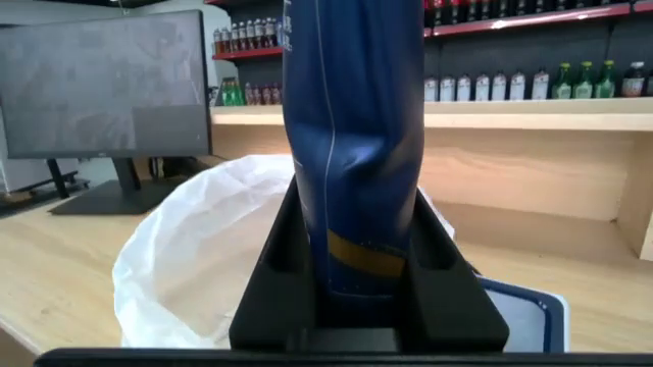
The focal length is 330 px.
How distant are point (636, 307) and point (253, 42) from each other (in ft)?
7.26

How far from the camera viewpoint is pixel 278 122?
1.974 ft

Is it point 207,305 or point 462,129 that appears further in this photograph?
point 462,129

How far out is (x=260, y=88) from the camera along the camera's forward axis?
2163 millimetres

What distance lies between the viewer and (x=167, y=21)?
2.119 feet

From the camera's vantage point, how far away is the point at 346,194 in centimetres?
6.4

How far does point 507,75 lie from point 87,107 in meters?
1.80

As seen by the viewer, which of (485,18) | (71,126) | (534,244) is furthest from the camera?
(485,18)

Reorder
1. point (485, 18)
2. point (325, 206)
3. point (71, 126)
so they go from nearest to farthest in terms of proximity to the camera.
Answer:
1. point (325, 206)
2. point (71, 126)
3. point (485, 18)

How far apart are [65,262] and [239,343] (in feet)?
2.01

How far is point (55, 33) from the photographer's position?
69.8 centimetres

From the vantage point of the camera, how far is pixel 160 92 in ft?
2.18

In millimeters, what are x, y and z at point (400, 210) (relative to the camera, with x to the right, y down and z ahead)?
(16, 5, 68)

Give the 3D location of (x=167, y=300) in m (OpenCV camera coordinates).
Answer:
(-0.164, 0.120, 0.350)

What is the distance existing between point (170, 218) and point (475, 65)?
184.9 cm

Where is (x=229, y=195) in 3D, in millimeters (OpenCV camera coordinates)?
(-114, 11, 402)

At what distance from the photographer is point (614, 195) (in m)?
0.48

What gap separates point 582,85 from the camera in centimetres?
146.7

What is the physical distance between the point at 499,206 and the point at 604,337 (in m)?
0.28

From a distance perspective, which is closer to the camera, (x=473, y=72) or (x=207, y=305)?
(x=207, y=305)

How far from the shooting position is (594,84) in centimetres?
147.7

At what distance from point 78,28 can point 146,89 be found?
20.0 centimetres

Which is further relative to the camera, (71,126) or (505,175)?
(71,126)
